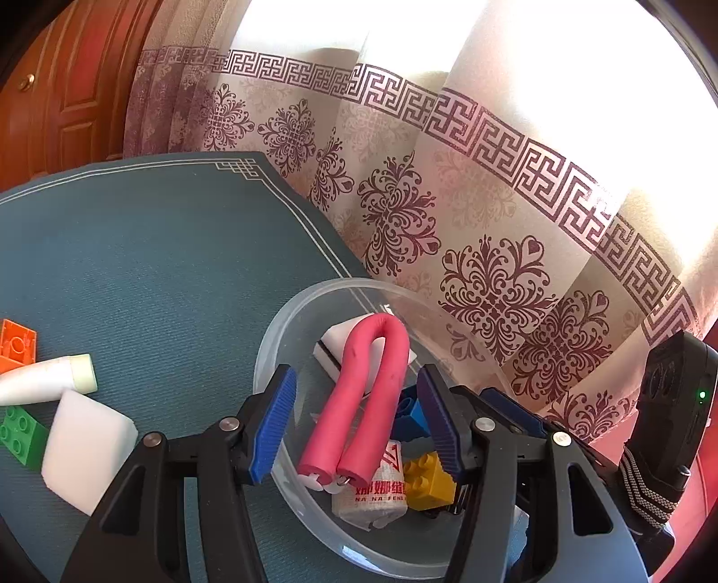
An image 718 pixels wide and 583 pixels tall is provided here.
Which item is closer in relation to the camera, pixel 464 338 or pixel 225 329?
pixel 225 329

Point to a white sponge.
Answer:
(88, 448)

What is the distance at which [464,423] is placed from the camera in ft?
0.250

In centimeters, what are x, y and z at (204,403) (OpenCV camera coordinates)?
(-9.0, 6.2, 14.0)

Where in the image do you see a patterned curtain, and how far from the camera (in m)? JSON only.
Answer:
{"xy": [493, 268], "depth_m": 0.215}

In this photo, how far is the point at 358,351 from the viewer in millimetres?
152

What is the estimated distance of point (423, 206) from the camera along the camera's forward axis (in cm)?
23.9

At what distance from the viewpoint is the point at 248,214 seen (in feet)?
0.947

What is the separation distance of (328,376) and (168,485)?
0.137 metres

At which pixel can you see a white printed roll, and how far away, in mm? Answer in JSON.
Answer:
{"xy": [372, 493], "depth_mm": 103}

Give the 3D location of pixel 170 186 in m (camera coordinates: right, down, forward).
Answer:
(-0.232, -0.143, 0.269)

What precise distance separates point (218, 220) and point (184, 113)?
48.5cm

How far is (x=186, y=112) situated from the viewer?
1.479 feet

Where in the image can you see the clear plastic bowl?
[269, 358]

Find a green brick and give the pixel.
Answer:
[19, 435]

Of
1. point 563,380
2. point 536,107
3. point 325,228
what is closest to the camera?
point 536,107

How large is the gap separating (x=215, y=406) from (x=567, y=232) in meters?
0.266

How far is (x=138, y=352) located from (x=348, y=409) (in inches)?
5.52

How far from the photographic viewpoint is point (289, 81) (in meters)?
0.348

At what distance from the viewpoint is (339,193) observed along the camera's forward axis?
306 mm

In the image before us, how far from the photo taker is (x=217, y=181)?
318mm

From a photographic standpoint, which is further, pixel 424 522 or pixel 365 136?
pixel 365 136

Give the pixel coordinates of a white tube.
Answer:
(45, 379)
